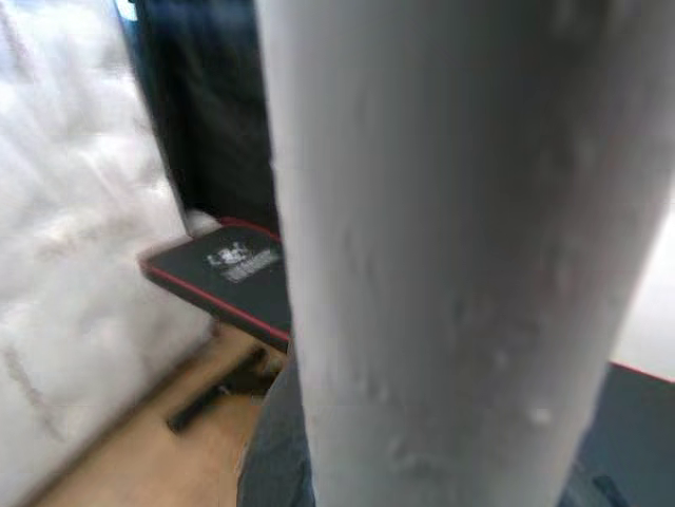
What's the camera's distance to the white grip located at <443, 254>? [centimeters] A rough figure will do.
6
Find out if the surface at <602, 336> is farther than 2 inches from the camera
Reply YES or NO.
YES
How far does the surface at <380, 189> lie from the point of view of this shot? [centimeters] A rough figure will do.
6
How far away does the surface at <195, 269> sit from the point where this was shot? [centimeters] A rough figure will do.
87
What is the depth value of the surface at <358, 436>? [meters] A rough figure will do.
0.08
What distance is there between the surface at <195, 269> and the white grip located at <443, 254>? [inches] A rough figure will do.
34
